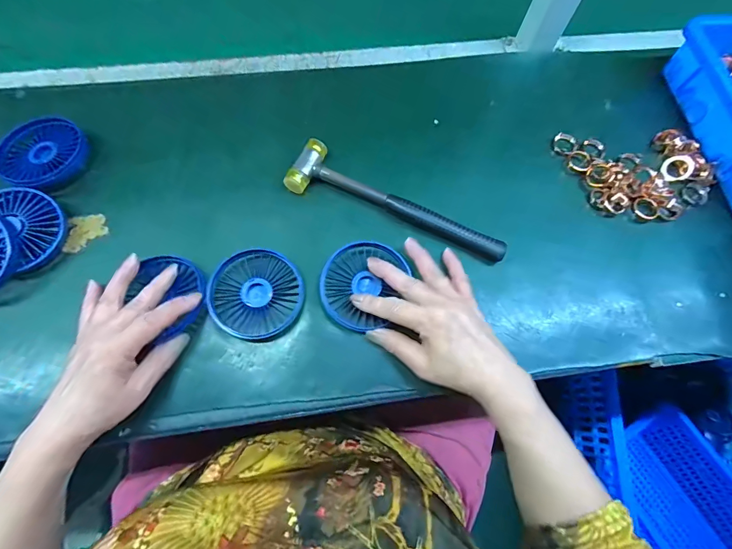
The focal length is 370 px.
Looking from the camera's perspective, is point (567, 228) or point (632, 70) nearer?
point (567, 228)

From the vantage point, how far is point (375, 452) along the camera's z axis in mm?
340

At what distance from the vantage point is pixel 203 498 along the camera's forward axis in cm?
25.0

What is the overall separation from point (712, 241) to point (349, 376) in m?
0.412

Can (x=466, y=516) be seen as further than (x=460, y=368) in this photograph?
Yes

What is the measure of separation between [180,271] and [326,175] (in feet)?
0.592

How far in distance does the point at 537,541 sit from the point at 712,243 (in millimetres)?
354

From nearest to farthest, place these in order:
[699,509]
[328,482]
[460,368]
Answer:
[328,482], [460,368], [699,509]

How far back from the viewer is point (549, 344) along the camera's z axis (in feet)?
1.194

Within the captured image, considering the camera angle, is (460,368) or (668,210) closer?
(460,368)

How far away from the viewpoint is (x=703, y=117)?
17.06 inches

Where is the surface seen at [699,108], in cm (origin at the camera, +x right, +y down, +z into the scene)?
(39.2, -19.4, 43.6)

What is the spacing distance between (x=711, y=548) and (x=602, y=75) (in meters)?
0.956

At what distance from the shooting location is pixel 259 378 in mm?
348

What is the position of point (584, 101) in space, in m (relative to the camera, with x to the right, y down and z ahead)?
(0.277, -0.219, 0.471)

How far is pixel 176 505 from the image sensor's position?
0.244 meters

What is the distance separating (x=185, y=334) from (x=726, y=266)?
55.4 cm

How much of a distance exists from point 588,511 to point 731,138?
16.41 inches

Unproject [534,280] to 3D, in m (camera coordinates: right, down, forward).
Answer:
(0.183, 0.006, 0.404)

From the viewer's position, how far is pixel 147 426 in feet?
1.069

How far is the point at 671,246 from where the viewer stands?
0.400 metres

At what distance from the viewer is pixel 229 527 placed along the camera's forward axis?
0.752 feet

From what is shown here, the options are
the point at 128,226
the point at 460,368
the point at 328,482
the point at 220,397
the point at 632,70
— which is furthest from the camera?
the point at 632,70
